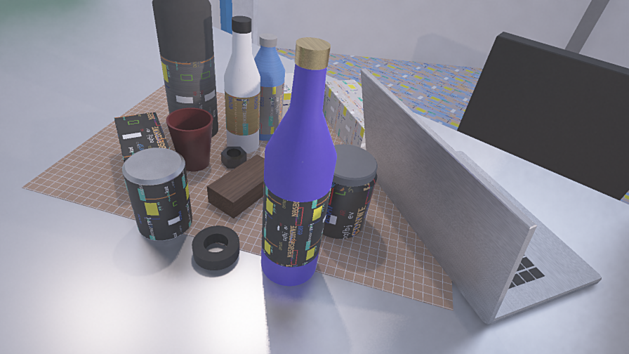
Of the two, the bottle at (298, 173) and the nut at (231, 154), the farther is the nut.
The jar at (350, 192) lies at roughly 48 centimeters from the camera.
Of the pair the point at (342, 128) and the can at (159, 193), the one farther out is the point at (342, 128).
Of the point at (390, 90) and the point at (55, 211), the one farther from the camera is the point at (390, 90).
